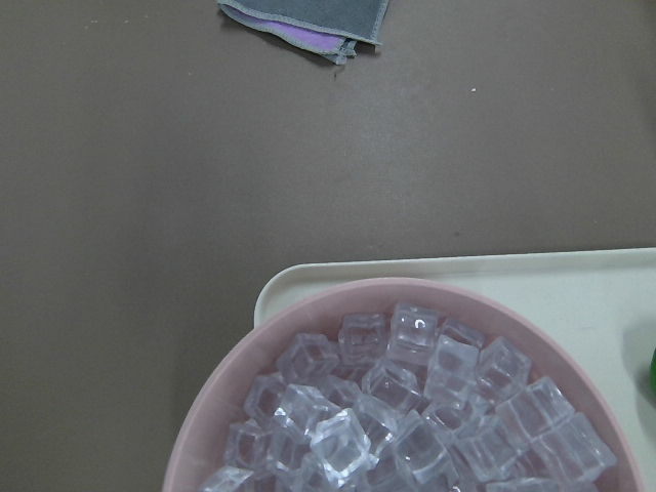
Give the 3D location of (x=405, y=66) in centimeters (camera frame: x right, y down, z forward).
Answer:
(6.1, -14.4, 38.2)

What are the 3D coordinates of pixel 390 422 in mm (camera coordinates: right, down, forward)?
(29, 86, 229)

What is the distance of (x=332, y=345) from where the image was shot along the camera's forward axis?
252 millimetres

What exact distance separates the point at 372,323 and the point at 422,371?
0.04m

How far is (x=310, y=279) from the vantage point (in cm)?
32.3

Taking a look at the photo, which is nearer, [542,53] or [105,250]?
[105,250]

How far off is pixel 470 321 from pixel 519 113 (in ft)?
0.68

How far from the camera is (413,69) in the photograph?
0.38 meters

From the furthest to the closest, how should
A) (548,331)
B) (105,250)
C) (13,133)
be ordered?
(13,133), (105,250), (548,331)

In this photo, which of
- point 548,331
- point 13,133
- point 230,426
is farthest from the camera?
point 13,133

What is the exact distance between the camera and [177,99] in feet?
1.22

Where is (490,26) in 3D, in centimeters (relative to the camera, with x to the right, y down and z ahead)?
(13.4, -18.2, 39.4)

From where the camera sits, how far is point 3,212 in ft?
1.13

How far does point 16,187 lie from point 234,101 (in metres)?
0.17

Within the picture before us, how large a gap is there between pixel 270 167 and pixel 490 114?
0.574ft

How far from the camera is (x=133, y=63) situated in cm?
38.4

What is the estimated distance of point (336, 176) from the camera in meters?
0.35

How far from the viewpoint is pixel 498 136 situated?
36.1 cm

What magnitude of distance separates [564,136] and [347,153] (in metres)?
0.17

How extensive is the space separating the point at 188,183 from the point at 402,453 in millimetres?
237

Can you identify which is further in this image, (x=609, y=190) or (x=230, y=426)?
(x=609, y=190)

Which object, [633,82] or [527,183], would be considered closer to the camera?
[527,183]

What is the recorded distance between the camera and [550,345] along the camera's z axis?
0.21 m
